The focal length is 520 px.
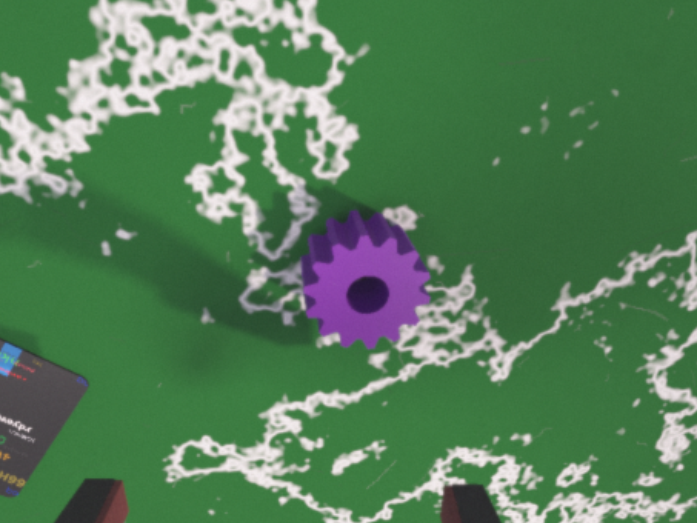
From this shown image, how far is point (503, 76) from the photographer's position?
12.3 cm

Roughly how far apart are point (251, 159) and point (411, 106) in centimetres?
4.0

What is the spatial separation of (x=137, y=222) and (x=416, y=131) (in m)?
0.072

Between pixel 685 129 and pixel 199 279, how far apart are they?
130mm

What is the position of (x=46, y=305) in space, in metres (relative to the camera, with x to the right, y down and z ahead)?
(-0.080, 0.012, 0.132)

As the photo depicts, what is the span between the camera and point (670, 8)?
4.78 inches

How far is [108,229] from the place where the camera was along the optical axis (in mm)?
126

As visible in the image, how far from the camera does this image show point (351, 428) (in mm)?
162

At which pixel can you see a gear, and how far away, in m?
[368, 294], 0.133 m

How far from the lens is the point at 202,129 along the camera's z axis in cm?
11.9

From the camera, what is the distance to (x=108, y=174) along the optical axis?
0.395 feet

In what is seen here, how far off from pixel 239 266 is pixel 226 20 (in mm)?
59

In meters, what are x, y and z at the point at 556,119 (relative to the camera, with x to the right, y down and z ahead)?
(0.051, -0.035, 0.129)

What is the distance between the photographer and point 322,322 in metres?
0.126

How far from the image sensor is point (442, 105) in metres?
0.124
